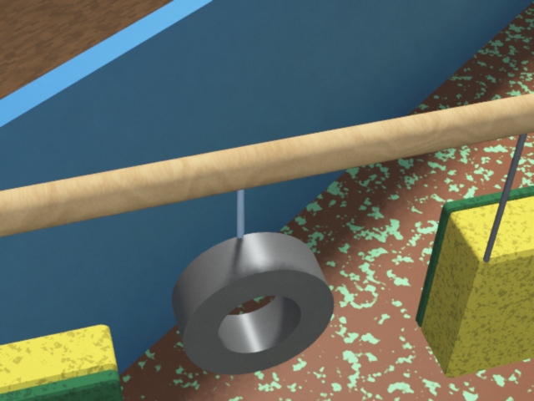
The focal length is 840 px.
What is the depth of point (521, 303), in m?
0.390
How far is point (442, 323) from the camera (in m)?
0.411
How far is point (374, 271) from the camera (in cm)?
80.3
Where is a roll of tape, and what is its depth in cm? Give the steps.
Pixel: (243, 281)
Edge pixels: (178, 327), (325, 278)
Size in the image = √((325 − 178)² + (327 − 278)²) = 155 px
Actual size ≈ 5.6 cm
Depth = focal length × actual size / size in the image = 840 × 5.6 / 155 = 30.3 cm
